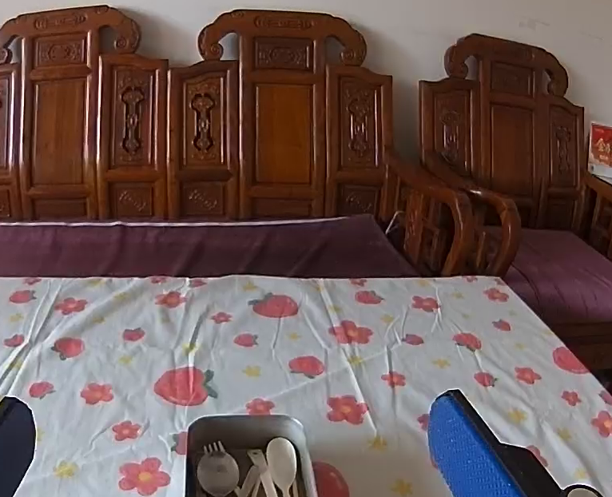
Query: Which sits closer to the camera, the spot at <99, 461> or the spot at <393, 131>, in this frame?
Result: spot at <99, 461>
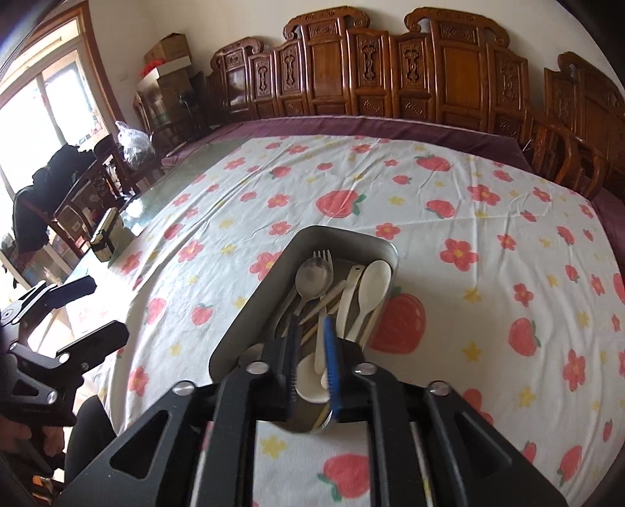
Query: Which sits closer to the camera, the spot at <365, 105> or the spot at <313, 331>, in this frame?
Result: spot at <313, 331>
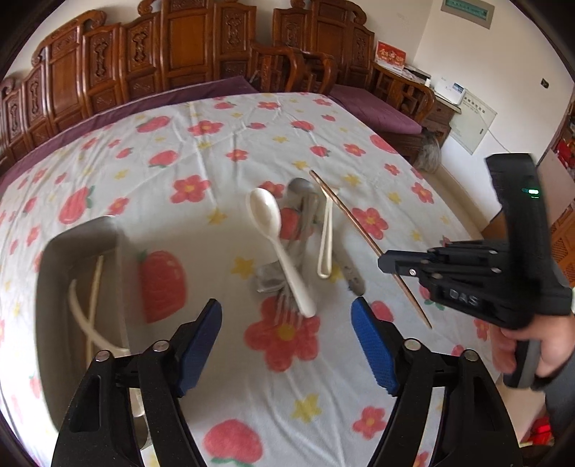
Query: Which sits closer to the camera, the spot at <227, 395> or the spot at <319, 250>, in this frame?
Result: spot at <227, 395>
